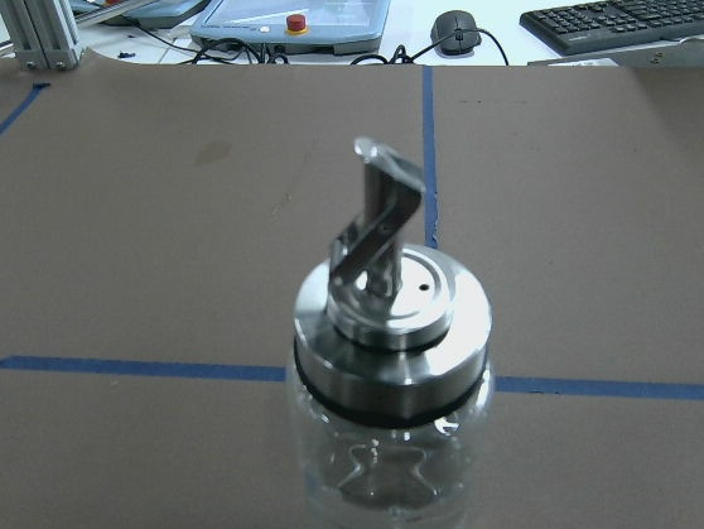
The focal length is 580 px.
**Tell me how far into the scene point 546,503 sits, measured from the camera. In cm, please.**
It's roughly 28.0 cm from the lens.

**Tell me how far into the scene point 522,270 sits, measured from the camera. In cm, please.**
It's roughly 39.4 cm from the lens.

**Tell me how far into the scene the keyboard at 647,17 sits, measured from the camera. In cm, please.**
It's roughly 90.4 cm from the lens.

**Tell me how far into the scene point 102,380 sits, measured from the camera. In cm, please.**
It's roughly 33.6 cm from the lens.

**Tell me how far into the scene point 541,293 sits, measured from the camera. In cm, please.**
It's roughly 38.0 cm from the lens.

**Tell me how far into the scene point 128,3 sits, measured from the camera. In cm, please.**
It's roughly 91.4 cm from the lens.

